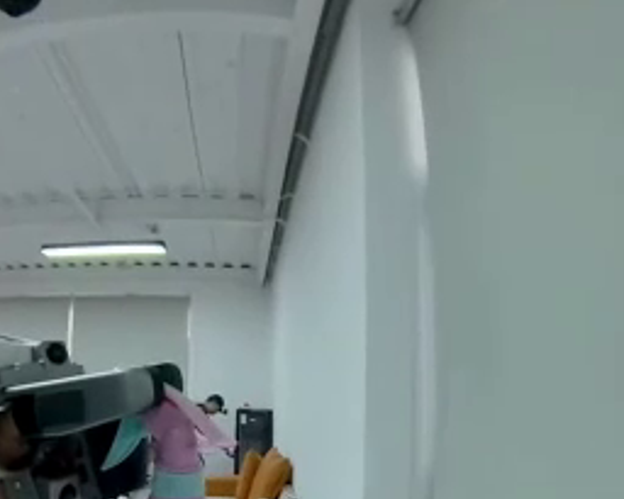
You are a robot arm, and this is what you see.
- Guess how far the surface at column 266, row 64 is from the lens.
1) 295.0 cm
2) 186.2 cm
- 2) 186.2 cm
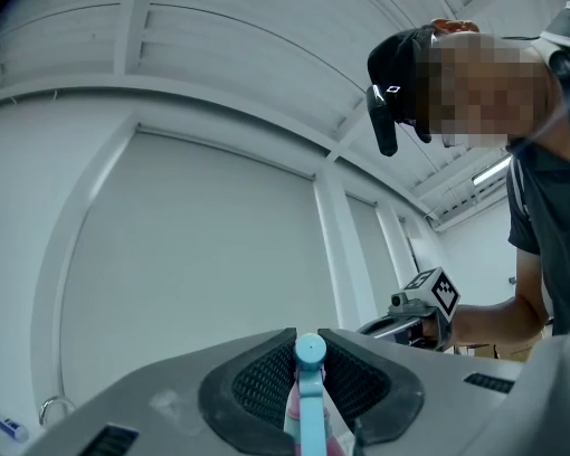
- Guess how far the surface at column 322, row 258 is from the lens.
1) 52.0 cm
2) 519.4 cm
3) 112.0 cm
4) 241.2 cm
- 3) 112.0 cm
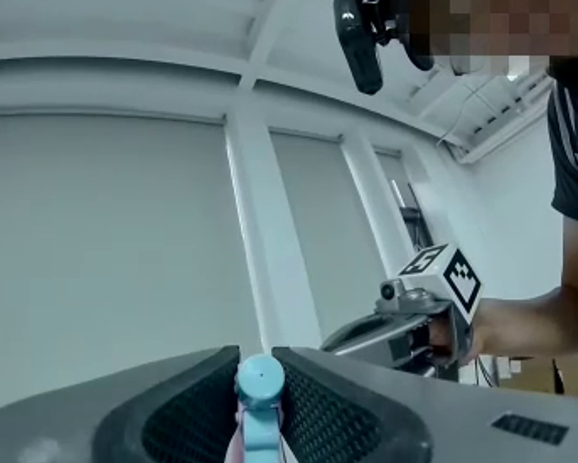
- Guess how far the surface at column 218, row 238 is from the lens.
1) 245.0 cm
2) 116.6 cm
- 2) 116.6 cm
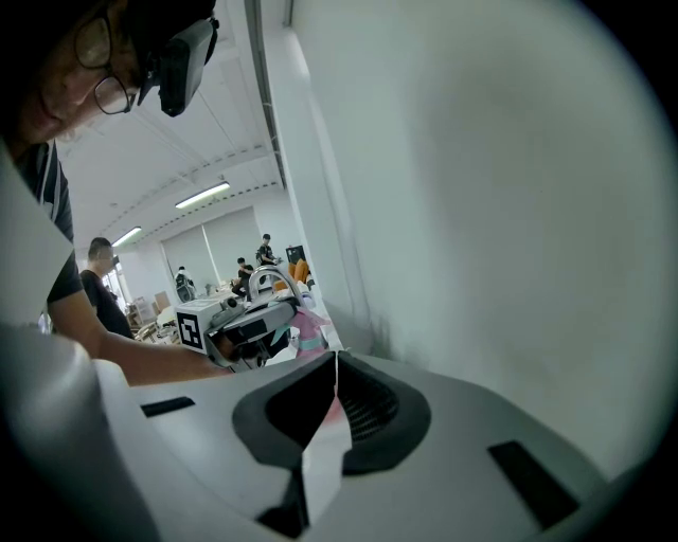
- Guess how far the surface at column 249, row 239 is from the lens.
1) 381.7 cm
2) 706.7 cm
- 1) 381.7 cm
